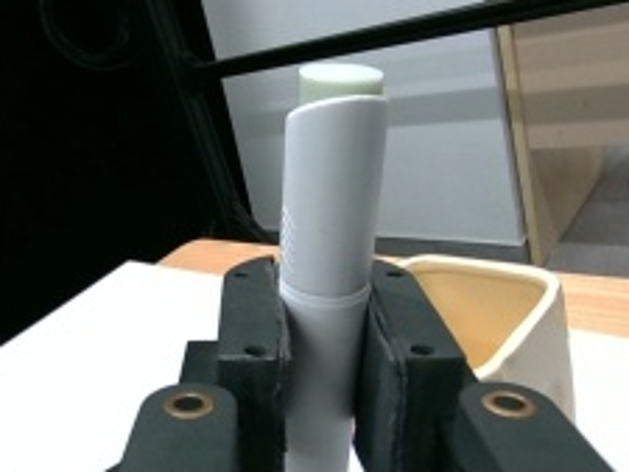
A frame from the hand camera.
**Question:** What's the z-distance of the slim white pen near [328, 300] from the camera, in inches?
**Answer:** 3.5

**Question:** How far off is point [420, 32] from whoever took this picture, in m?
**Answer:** 1.142

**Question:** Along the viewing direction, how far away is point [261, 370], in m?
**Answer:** 0.070

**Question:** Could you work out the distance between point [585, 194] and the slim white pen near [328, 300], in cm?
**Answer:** 194.5

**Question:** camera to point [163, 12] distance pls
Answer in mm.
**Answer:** 1510

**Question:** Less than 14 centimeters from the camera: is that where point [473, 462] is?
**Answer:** yes

